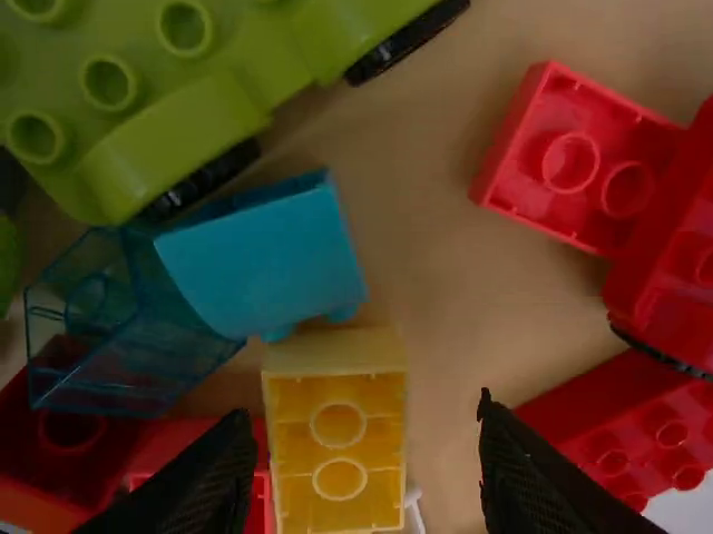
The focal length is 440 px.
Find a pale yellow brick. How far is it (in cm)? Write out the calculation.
Location: (338, 435)
Edge pixels: (268, 432), (404, 430)
Span in the image = √((404 - 268)² + (432 - 430)²) = 136 px
Physical span ≈ 3.1 cm
Depth = focal length · physical span / span in the image = 440 · 3.1 / 136 = 10.0 cm
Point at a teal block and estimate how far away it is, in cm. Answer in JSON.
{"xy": [267, 261], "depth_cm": 7.8}
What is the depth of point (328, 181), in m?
0.078
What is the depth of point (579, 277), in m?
0.116
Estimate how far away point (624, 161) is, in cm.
9.4
